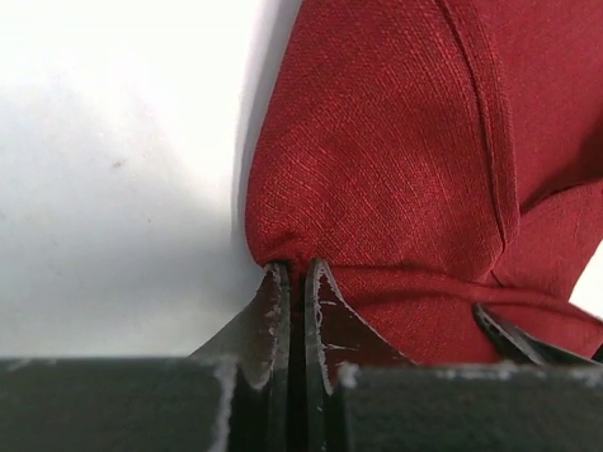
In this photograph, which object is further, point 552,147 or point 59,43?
point 552,147

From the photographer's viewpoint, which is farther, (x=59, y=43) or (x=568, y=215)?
(x=568, y=215)

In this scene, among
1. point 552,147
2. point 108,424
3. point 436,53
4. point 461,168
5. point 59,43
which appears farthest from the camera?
point 552,147

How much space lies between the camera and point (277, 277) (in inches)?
4.92

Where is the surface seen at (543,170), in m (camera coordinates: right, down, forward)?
(0.120, -0.027, 0.243)

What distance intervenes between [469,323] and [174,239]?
146mm

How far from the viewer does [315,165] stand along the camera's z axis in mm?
146

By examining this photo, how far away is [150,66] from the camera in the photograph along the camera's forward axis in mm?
116

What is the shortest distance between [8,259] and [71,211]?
1.6cm

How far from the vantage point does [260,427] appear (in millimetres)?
50

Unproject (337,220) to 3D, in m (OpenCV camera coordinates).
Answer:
(0.011, -0.002, 0.156)

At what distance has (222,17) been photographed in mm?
124

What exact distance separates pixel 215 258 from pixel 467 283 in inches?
4.74

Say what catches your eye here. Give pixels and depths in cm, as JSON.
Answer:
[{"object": "napkin", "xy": [428, 121], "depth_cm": 16.6}]

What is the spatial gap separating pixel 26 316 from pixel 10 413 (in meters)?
0.092

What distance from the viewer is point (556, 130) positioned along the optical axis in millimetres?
240

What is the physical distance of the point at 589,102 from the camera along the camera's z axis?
25.4cm

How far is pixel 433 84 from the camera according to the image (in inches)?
6.28
